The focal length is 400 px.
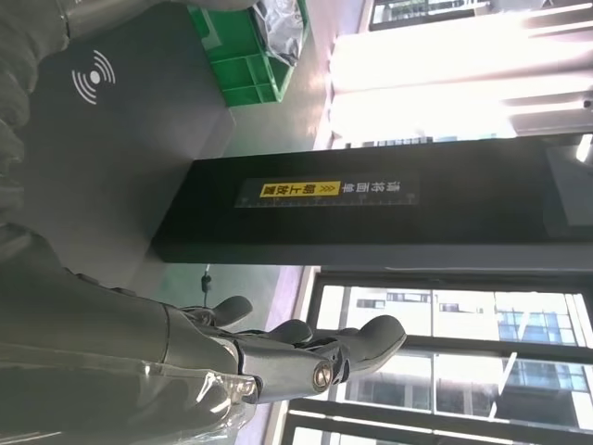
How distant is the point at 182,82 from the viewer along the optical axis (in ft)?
1.762

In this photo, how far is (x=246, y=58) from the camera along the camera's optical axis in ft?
1.945

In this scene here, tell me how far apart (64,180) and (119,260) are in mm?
101

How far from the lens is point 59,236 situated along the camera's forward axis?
1.129 ft

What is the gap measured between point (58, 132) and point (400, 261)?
1.090 feet

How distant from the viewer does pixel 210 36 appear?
58.6cm

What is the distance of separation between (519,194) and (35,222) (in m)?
0.423

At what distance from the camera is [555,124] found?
3.556 m

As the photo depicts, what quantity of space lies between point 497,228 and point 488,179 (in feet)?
0.200

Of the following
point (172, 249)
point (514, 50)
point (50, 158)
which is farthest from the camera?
point (514, 50)

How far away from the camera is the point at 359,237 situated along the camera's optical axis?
15.54 inches

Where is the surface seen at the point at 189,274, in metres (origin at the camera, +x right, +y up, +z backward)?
(-0.146, -0.071, -0.543)

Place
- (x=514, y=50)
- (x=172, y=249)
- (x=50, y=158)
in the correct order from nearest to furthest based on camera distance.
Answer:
1. (x=50, y=158)
2. (x=172, y=249)
3. (x=514, y=50)

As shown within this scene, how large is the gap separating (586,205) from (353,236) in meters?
0.205

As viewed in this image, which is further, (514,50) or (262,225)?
(514,50)

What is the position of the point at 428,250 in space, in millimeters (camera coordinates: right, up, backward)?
(122, -26, -370)

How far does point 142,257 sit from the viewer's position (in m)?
0.449

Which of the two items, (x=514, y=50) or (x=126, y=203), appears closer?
(x=126, y=203)

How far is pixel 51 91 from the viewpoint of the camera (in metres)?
0.343

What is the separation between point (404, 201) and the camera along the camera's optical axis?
1.328 feet

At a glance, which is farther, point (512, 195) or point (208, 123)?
point (208, 123)

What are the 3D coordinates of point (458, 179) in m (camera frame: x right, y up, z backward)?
(0.163, 0.043, -0.401)

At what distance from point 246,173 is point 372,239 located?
7.62 inches
